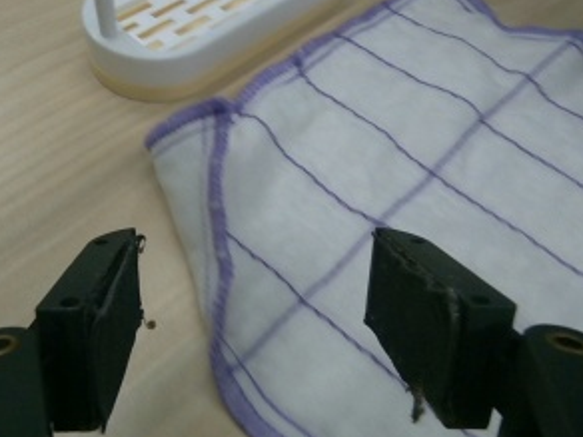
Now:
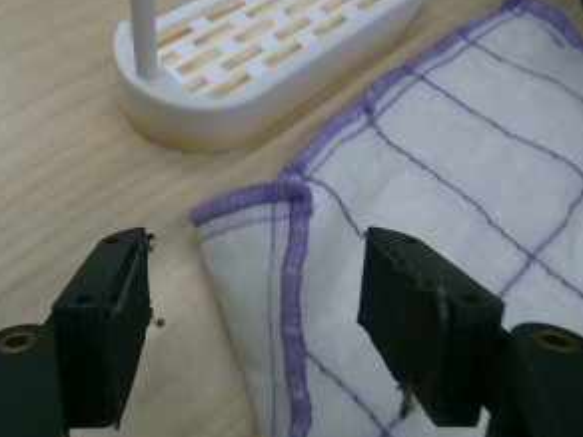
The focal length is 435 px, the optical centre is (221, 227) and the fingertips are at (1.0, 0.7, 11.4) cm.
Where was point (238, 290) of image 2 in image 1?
[180, 188]
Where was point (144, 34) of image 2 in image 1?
out of view
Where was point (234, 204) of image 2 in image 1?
[175, 123]
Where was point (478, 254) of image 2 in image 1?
[386, 171]
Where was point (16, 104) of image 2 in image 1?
[4, 68]
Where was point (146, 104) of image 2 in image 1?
[108, 58]
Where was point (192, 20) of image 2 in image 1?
out of view
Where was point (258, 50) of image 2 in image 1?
[206, 20]
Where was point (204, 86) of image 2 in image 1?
[160, 47]
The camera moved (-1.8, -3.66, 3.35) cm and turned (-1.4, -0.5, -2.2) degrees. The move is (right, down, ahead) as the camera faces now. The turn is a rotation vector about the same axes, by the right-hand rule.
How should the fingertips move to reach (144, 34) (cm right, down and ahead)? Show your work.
In image 1: out of view, so can't triangulate
Estimated depth ≈ 13.6 cm
Right of the camera = (x − centre x) × depth ÷ focal length = (144 − 221) × 13.6 ÷ 435 = -2.4 cm
Down from the camera = (y − centre y) × depth ÷ focal length = (34 − 227) × 13.6 ÷ 435 = -6.0 cm
From the fingertips = (right, down, depth) − fingertips = (-2.4, -6.0, 13.6) − (1.0, 0.7, 11.4) = (-3.4, -6.7, 2.2) cm
Is that point where the fingertips would close? no
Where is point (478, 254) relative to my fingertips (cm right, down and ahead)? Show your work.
In image 1: (386, 171)
Lens distortion: small
Corrected for the turn = (386, 171) rotated by (1.4, 0.5, 2.2) degrees = (393, 166)
Shift in y = 166 − 254 = -88 px
Pixels from centre = 166 − 227 = -61 px
Depth = (focal length × move down − pixels from centre × move ahead) ÷ shift = (435 × (-3.66) − (-61) × 3.35) ÷ (-88) = (-1592.1 − (-204.35)) ÷ (-88) = -1387.75 ÷ (-88) = 15.8 cm
Right of the camera = (x − centre x) × depth ÷ focal length = (478 − 221) × 15.8 ÷ 435 = 9.3 cm
Down from the camera = (y − centre y) × depth ÷ focal length = (254 − 227) × 15.8 ÷ 435 = 1.0 cm
From the fingertips = (right, down, depth) − fingertips = (9.3, 1.0, 15.8) − (1.0, 0.7, 11.4) = (8.3, 0.3, 4.4) cm
Is that point where the fingertips would close? no
